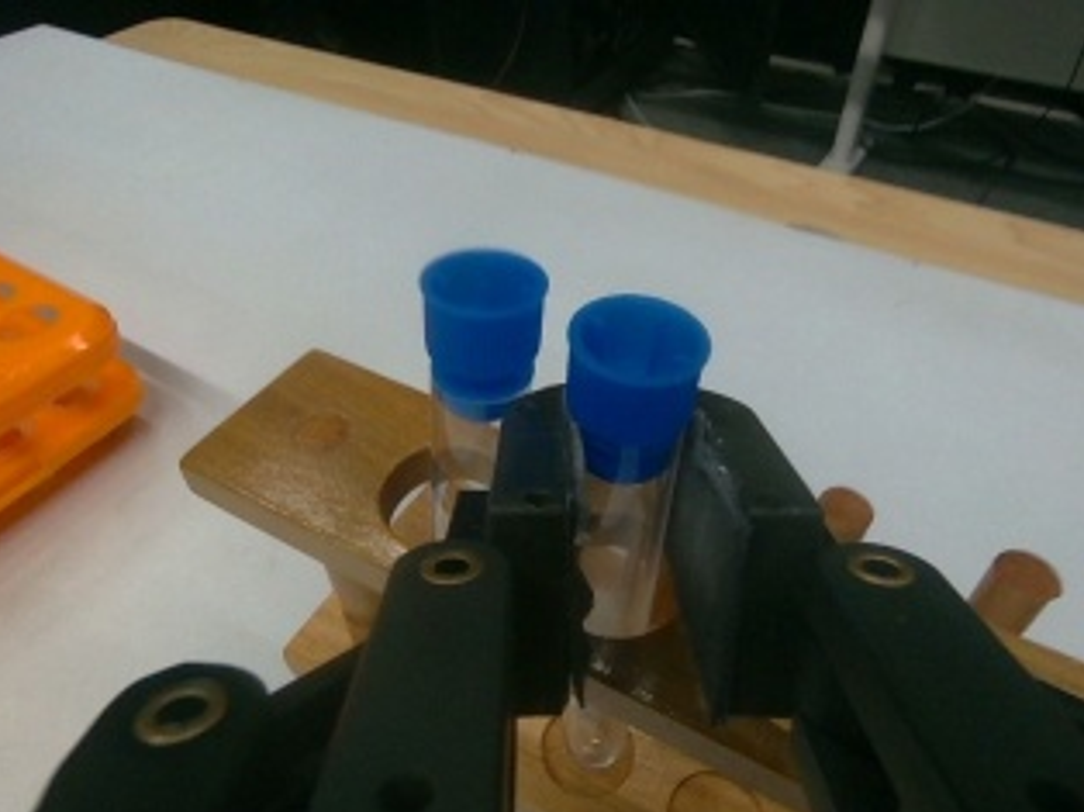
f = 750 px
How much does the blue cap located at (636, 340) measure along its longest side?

0.7 in

